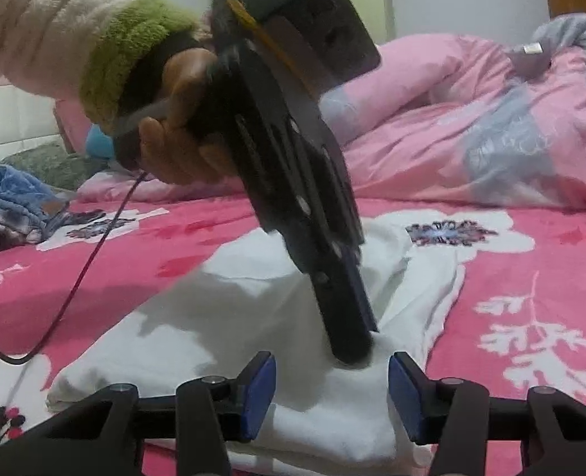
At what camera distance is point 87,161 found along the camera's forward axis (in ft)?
3.56

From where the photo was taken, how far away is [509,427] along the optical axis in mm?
77

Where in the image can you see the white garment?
(266,283)

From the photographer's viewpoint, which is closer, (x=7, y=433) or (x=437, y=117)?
(x=7, y=433)

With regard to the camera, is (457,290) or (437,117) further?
(437,117)

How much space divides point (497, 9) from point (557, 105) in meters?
2.17

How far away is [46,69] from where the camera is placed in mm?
273

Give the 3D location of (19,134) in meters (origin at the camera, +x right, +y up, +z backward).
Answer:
(-0.897, 0.345, -1.129)

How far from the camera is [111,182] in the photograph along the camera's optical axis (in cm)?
99.2

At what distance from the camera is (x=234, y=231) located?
0.60 metres

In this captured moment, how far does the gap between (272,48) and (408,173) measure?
50.5cm

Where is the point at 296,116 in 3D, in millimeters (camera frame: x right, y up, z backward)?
(1, 59, -198)

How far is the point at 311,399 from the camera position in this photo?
160 millimetres

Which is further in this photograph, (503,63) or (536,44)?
(503,63)

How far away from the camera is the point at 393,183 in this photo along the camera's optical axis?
685 millimetres

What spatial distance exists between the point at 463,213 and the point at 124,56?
487mm

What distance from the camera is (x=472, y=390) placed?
0.09 meters

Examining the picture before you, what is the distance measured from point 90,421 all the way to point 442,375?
178 mm
